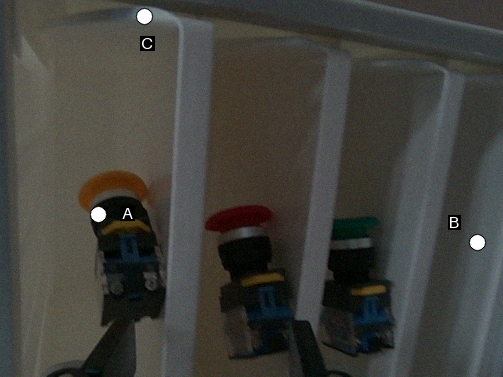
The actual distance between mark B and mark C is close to 237 millimeters.
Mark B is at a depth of 268 millimeters.
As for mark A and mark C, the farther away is mark A.
